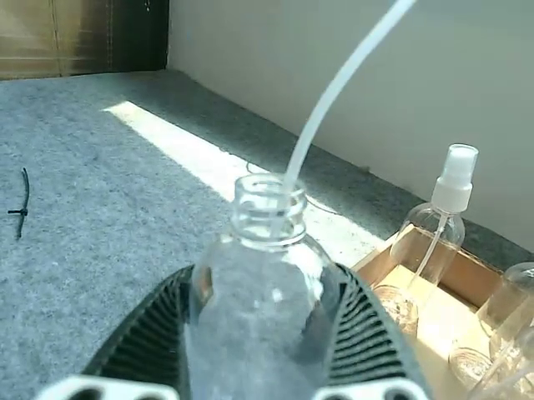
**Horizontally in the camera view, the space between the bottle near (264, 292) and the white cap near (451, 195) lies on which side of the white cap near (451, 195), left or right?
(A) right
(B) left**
(B) left

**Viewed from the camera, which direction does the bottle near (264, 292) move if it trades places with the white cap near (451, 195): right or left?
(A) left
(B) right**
(B) right

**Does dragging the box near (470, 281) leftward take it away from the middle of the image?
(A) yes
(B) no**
(B) no

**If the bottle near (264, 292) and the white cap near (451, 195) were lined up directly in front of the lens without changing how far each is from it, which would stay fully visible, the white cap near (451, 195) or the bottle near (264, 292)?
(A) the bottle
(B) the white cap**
(A) the bottle

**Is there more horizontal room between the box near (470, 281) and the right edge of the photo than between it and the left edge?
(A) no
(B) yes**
(A) no

